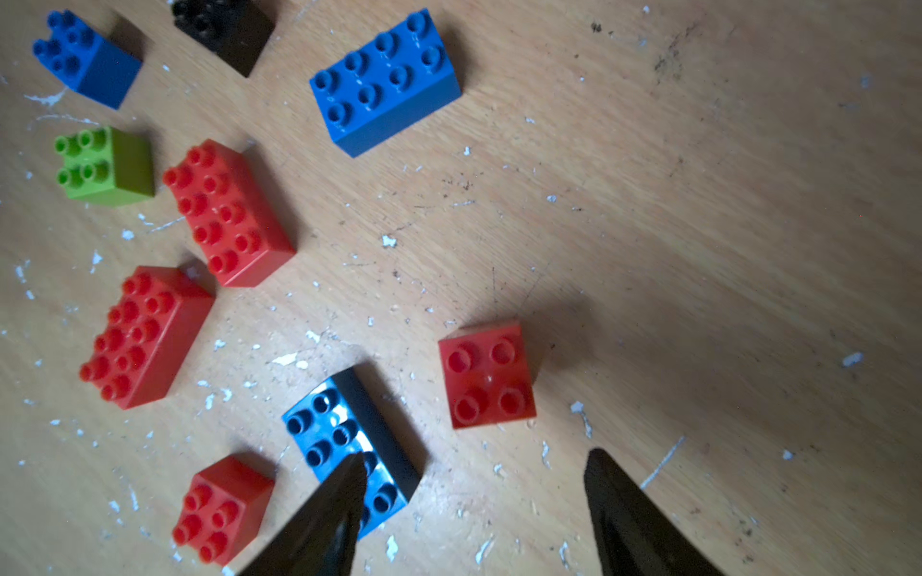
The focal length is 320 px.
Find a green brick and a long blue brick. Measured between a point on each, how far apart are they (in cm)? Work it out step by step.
Green brick: at (107, 174), depth ≈ 16.6 cm
Long blue brick: at (392, 80), depth ≈ 14.0 cm
Gap in the image plane ≈ 15.6 cm
Depth gap = 16.6 - 14.0 = 2.6 cm
Distance = √(gap in the image plane² + depth gap²) = √(15.6² + 2.6²) = 15.8 cm
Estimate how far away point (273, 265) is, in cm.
16.5
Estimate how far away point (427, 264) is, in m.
0.16
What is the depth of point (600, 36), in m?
0.15
